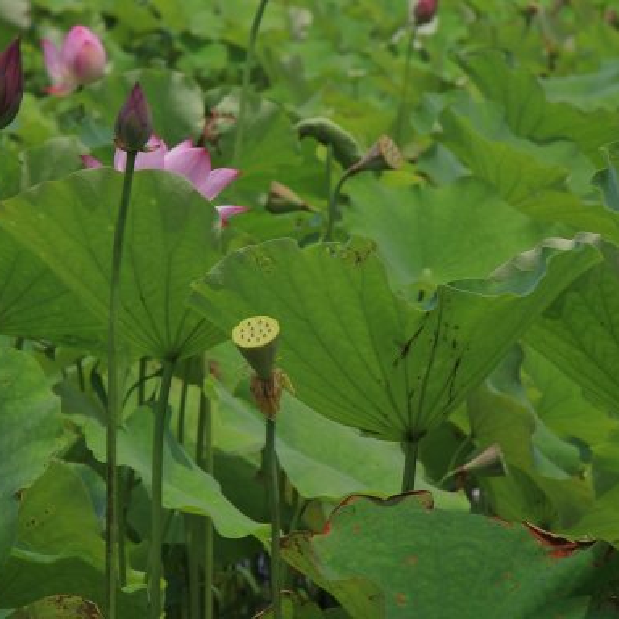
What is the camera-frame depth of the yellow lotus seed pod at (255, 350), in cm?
293.1
